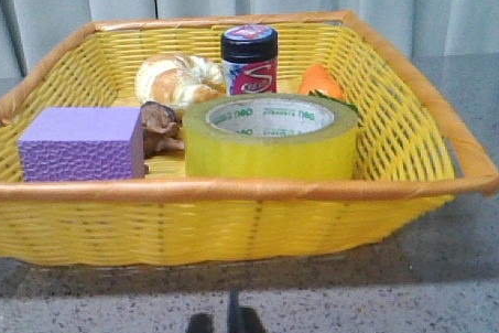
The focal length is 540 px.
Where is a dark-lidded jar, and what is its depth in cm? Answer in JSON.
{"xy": [249, 60], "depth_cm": 44.0}
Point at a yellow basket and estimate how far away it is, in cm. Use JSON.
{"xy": [184, 218], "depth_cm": 25.8}
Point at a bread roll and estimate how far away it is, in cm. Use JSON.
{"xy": [177, 76], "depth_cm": 48.1}
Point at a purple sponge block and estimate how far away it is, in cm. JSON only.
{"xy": [79, 141], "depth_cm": 29.1}
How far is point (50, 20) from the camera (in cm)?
73.1
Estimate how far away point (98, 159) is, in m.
0.30
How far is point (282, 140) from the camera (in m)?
0.30
